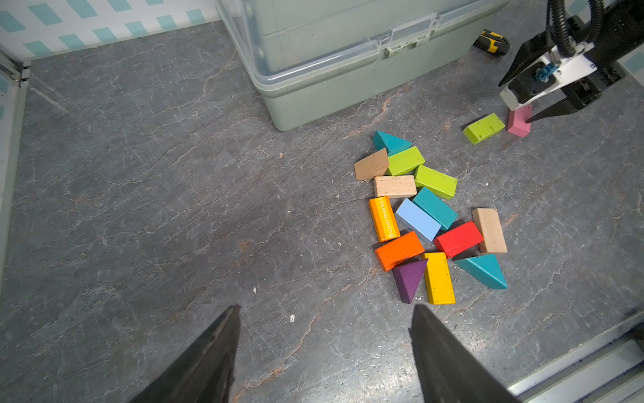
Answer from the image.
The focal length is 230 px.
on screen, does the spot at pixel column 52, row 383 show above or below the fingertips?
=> below
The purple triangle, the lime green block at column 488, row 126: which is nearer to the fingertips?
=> purple triangle
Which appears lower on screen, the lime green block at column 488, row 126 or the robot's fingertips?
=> the robot's fingertips
